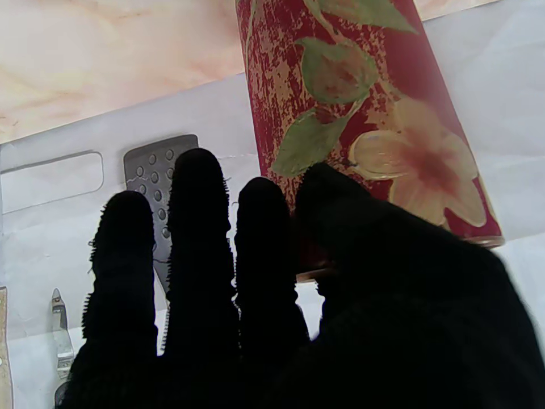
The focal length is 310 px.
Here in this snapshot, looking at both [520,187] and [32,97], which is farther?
[520,187]

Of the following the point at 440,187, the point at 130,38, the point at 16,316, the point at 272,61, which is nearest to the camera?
the point at 440,187

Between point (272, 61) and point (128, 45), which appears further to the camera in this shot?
point (128, 45)

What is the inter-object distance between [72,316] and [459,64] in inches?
17.63

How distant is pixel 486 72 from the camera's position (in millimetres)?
328

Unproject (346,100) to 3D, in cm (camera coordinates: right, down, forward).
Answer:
(2.6, -3.7, 11.3)

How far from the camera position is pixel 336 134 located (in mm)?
112

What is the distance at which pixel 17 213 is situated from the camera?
0.936ft

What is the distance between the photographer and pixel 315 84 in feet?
0.387

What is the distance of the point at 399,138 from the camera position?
0.352ft

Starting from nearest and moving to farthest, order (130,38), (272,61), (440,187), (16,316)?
(440,187), (272,61), (130,38), (16,316)

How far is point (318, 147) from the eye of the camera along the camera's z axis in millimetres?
114

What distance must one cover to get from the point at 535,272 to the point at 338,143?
27.9 cm

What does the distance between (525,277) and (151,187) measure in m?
0.343

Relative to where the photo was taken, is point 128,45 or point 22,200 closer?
point 128,45

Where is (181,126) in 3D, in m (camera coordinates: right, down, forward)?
(-0.091, -0.077, 0.302)

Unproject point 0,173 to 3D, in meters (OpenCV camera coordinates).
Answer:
(-0.275, -0.031, 0.292)

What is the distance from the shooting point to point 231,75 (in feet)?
1.012

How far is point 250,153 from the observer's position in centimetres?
30.2

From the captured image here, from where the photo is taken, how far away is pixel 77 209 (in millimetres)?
287

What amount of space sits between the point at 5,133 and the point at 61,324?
19.4 cm

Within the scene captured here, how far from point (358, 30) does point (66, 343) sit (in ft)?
1.052

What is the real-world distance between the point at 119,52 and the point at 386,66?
21.3cm
